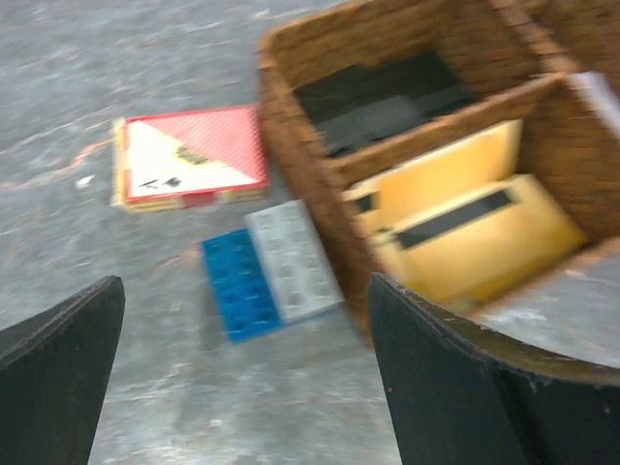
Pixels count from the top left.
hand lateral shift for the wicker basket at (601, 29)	right 26 centimetres
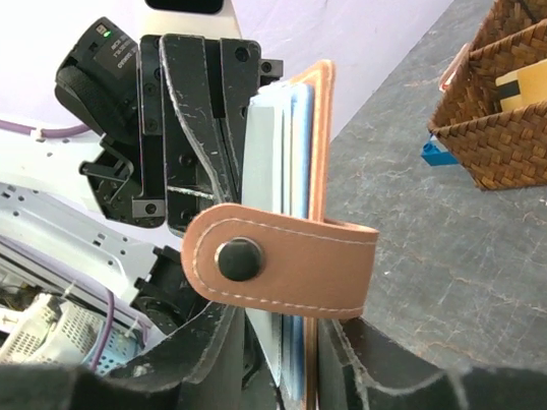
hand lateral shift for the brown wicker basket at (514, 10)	right 22 centimetres
